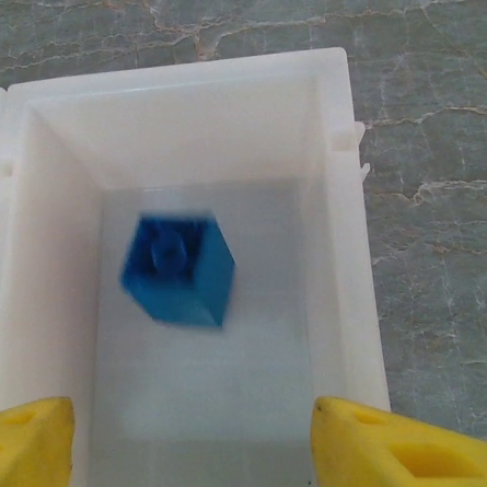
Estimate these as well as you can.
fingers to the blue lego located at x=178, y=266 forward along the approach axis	0.08 meters
